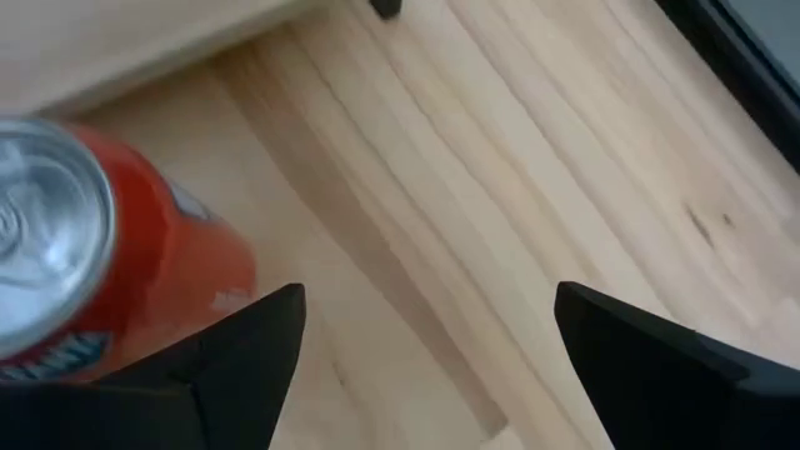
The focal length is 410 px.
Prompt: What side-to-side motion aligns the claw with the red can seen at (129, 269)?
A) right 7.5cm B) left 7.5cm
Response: B)

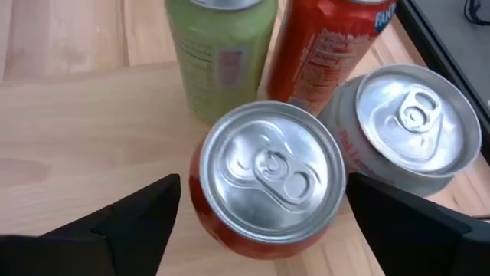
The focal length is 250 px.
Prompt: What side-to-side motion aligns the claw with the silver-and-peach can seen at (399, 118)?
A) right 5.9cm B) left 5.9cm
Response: A)

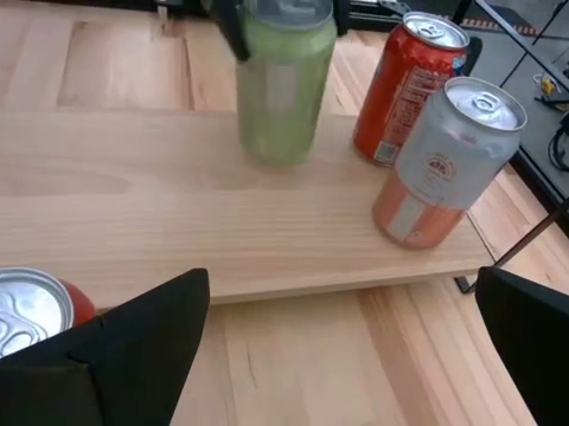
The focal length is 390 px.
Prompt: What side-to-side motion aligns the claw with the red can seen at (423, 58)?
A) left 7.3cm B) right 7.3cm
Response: B)

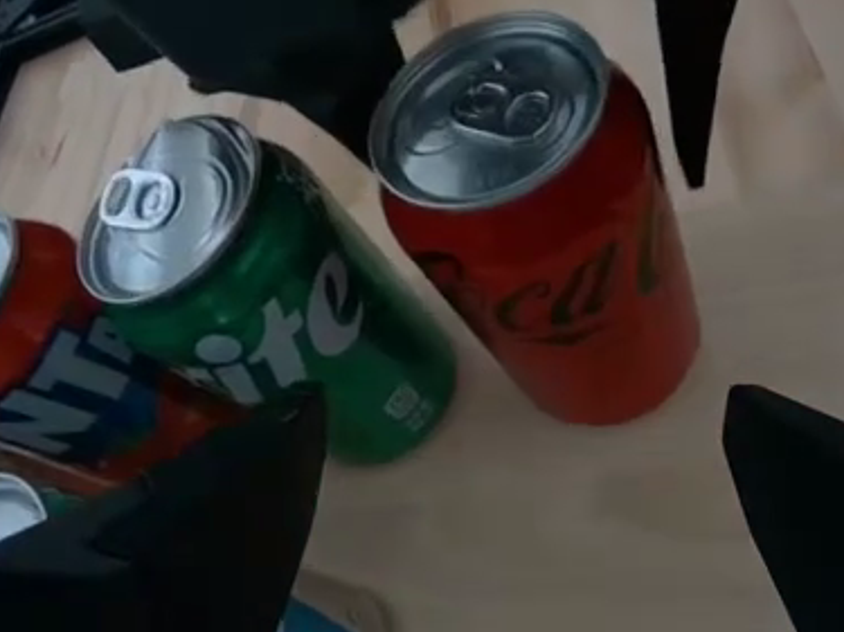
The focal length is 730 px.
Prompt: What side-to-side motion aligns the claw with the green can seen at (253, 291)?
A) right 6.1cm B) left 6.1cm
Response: B)

